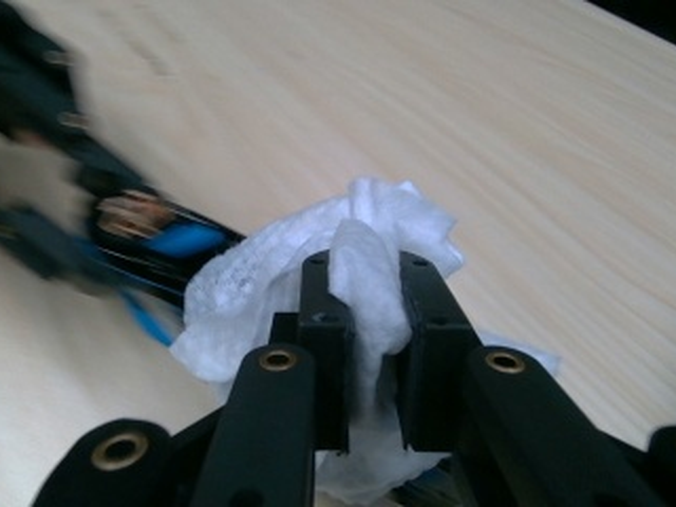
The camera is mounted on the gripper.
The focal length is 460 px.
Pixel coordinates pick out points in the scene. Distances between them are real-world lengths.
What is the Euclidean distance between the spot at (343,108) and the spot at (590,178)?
14.4 centimeters
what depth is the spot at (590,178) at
25.9 centimeters
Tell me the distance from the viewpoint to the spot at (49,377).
16.5 centimeters
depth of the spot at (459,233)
22.6 centimeters
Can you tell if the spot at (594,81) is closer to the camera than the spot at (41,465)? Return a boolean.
false
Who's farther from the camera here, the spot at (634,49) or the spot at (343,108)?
the spot at (634,49)
